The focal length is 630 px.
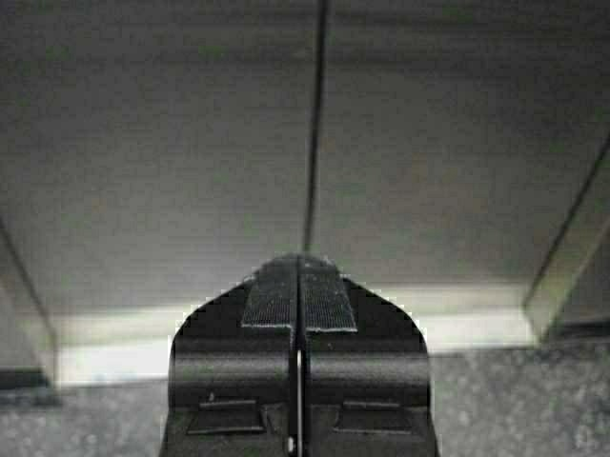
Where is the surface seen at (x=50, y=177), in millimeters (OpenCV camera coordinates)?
(-352, -94, 880)

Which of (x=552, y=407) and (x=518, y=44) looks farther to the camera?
(x=552, y=407)

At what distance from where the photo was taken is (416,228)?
1.046 meters

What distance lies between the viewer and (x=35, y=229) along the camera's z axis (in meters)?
0.961

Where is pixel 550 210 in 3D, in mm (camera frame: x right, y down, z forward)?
(399, -56, 1034)

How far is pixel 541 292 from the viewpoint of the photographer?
120.3 centimetres

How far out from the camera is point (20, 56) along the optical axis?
0.716m

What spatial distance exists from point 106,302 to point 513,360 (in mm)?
800

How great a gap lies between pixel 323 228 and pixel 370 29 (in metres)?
0.372

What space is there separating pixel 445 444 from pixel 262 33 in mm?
816

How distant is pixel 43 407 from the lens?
1.142 metres

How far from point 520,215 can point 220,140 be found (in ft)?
1.678

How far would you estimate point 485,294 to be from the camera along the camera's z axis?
4.078 feet

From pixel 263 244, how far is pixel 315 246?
0.283 ft

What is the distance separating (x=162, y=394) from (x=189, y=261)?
283 millimetres

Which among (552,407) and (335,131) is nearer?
(335,131)

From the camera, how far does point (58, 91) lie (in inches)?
29.97

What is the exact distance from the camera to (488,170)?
945 mm

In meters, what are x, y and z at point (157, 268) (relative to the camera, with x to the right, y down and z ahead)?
(-0.246, 0.040, 1.061)

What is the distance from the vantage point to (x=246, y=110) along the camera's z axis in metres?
0.812

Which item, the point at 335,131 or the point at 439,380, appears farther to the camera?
the point at 439,380
